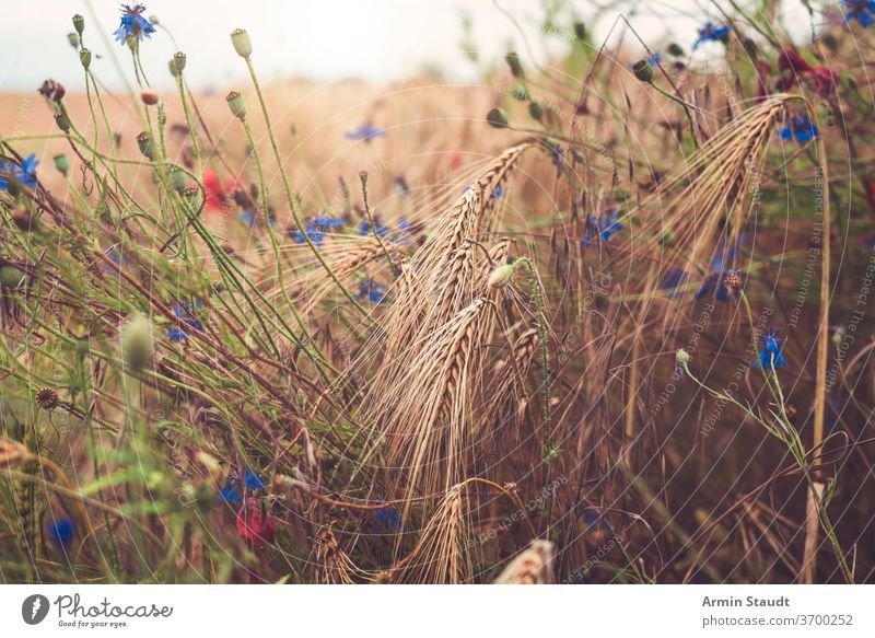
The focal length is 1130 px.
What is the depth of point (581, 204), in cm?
61.0
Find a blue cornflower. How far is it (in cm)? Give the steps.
Location: (718, 274)
Opposite edges: (711, 296), (725, 242)
Size in the image = √((725 - 711)² + (296 - 242)²) = 56 px
Real size ≈ 3.0 cm
Depth = focal length · real size / size in the image = 1130 · 3.0 / 56 = 60.5 cm
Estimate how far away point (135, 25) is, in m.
0.529
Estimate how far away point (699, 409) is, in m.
0.612
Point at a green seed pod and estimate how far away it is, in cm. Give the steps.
Location: (137, 343)
Opposite edges: (135, 371), (139, 314)
Size in the image = √((139 - 135)² + (371 - 314)²) = 57 px
Real size ≈ 2.2 cm
Depth = focal length · real size / size in the image = 1130 · 2.2 / 57 = 43.6 cm
